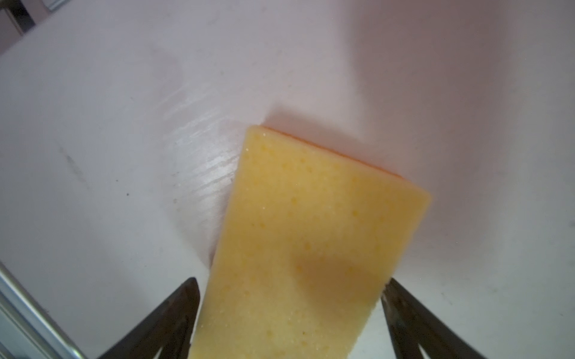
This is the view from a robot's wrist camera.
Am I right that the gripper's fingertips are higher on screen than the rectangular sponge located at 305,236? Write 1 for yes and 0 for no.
0

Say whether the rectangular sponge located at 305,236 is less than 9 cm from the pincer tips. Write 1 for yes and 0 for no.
1

